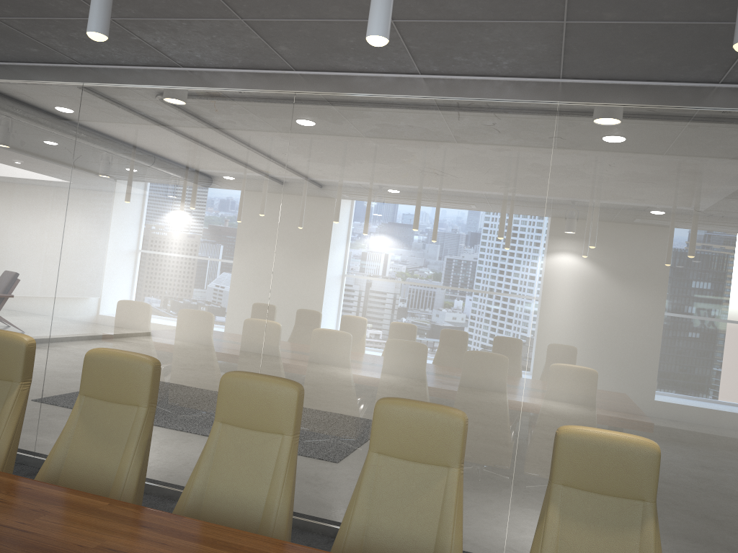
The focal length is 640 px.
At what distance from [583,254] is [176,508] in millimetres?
3028

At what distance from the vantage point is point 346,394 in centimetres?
481

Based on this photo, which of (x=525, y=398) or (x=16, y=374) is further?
(x=525, y=398)

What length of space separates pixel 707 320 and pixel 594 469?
2.00 m

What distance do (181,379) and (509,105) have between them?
3.32 meters

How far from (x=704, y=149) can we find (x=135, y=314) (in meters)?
4.46

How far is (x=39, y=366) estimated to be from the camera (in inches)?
219

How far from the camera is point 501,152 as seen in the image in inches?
181

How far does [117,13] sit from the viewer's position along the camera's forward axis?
4.27 m

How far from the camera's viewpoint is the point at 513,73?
448 cm

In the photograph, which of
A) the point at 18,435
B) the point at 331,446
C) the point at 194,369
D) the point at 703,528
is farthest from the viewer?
the point at 194,369

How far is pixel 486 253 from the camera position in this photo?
4.58m

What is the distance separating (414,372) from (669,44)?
2.67 meters

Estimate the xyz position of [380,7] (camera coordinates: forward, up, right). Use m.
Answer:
(1.89, 0.80, 0.03)

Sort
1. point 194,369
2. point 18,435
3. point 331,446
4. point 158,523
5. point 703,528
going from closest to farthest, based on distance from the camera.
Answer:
point 158,523, point 18,435, point 703,528, point 331,446, point 194,369

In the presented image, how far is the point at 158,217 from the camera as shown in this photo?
17.4 ft

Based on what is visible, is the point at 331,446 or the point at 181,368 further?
the point at 181,368

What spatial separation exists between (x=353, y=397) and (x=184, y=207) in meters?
2.09

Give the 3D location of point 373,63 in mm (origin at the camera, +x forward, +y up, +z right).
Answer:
(4621, 1540, 34)

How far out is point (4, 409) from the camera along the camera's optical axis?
3413 millimetres

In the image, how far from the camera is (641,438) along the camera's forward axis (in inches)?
107

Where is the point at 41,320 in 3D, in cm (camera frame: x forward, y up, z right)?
(557, -39, -285)

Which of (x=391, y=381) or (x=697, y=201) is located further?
(x=391, y=381)
